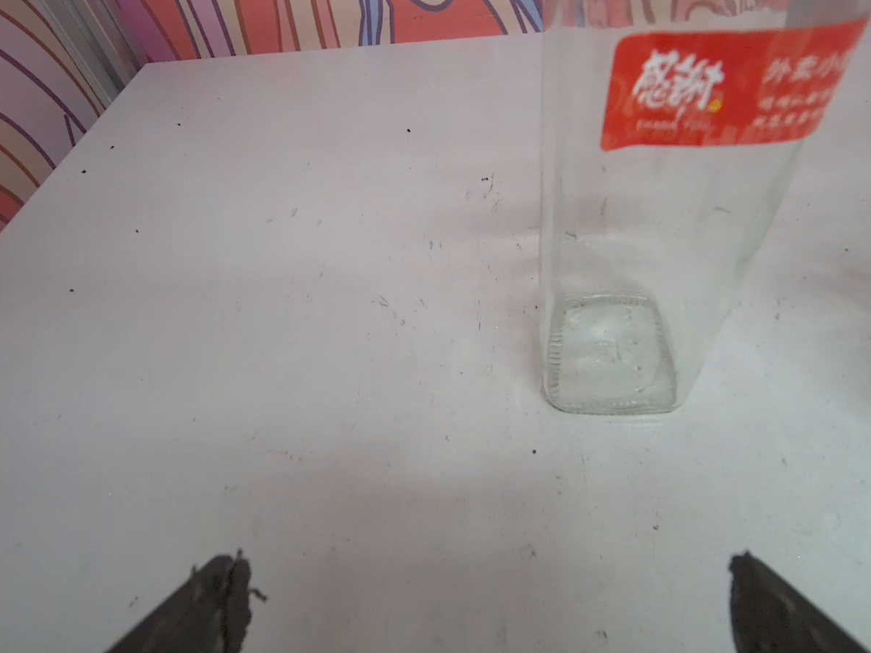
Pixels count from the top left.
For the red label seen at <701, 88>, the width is 0.8 in.
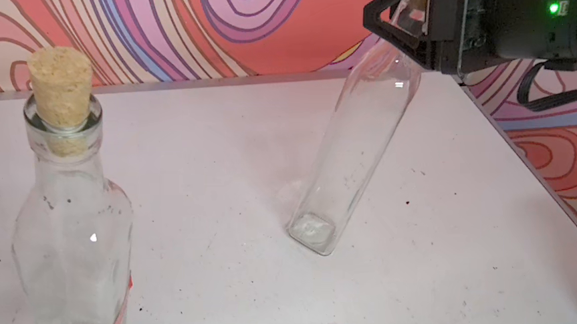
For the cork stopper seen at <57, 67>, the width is 0.8 in.
